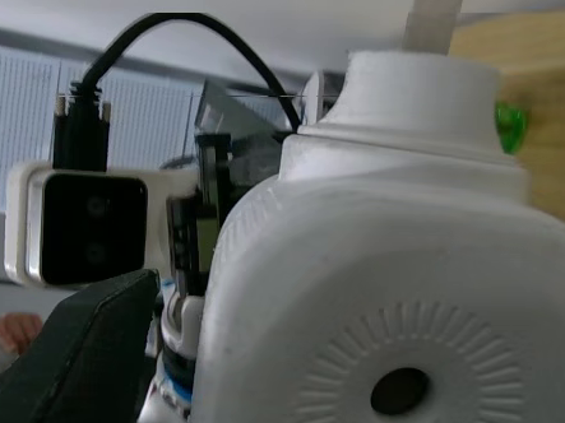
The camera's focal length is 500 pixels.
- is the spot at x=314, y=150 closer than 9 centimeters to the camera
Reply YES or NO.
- YES
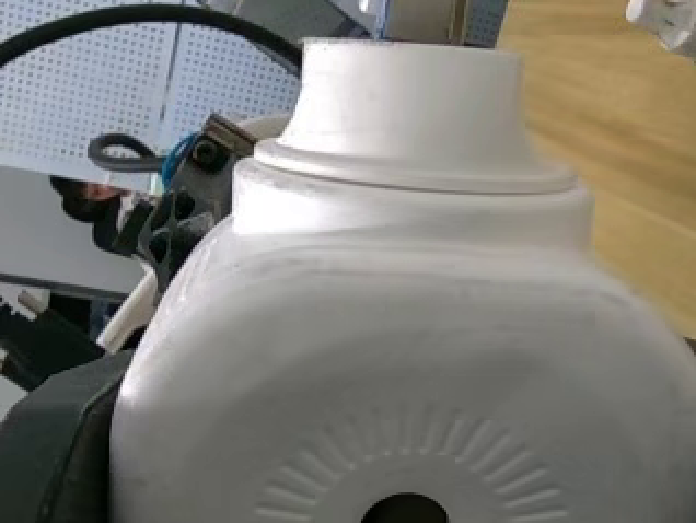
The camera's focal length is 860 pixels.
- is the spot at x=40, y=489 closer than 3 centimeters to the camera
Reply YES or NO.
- NO
